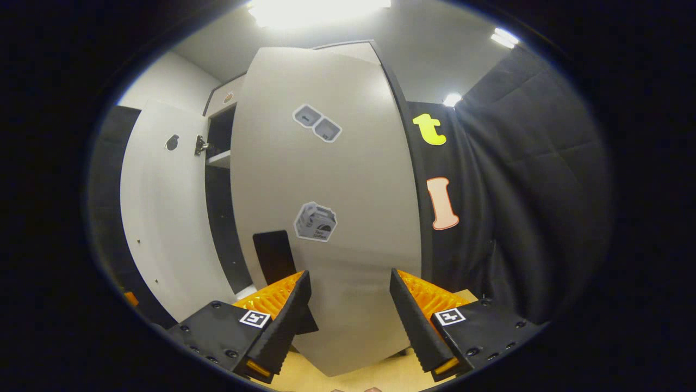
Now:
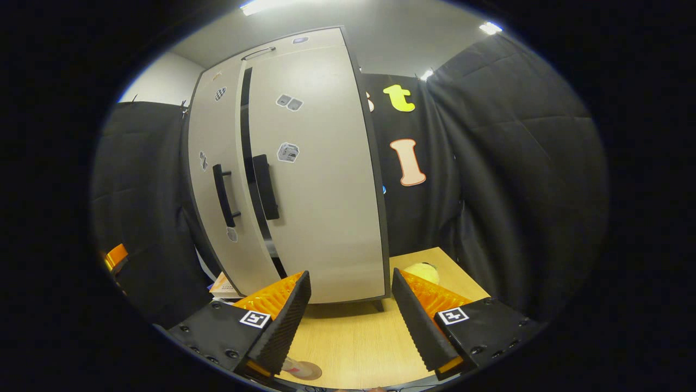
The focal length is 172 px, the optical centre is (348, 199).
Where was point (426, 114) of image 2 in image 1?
[458, 147]
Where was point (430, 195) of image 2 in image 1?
[462, 238]
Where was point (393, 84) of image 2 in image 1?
[422, 113]
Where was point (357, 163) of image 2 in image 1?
[405, 227]
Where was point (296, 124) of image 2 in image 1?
[325, 172]
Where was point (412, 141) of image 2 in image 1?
[445, 180]
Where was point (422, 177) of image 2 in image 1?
[454, 220]
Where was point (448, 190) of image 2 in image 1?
[481, 231]
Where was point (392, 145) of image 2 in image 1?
[425, 183]
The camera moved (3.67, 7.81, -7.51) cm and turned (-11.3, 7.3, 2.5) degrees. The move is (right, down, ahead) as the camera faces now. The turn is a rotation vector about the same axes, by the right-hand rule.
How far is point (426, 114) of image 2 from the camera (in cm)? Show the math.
Match in image 1: (458, 147)
Lens distortion: too large to triangulate
Depth: about 100.8 cm
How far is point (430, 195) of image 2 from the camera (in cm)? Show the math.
Match in image 1: (462, 238)
Lens distortion: too large to triangulate
Depth: about 101.5 cm
